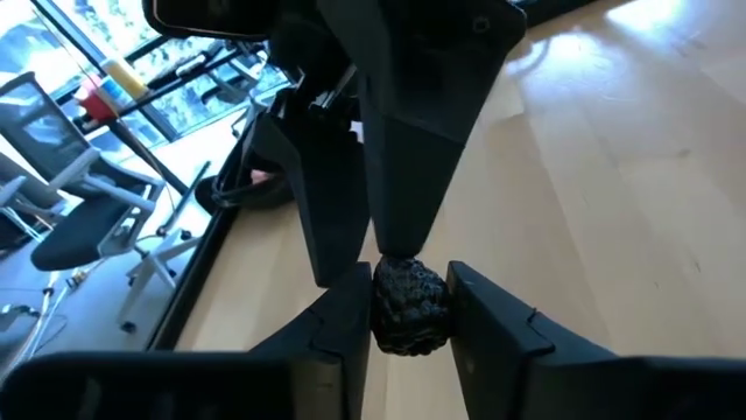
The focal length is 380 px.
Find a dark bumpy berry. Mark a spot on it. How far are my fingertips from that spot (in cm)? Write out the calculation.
Where the fingertips would meet: at (411, 279), depth ≈ 11.0 cm
Dark bumpy berry: at (409, 306), depth ≈ 9.3 cm
Ahead = object depth − fingertip depth = 9.3 − 11.0 = -1.7 cm
Right of the fingertips ≈ -0.2 cm
Down from the fingertips ≈ 0.4 cm
Distance = √(ahead² + right² + down²) = √((-1.7)² + (-0.2)² + 0.4²) = 1.8 cm
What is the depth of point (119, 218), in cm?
164.0
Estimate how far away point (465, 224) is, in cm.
31.5
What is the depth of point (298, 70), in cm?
15.3
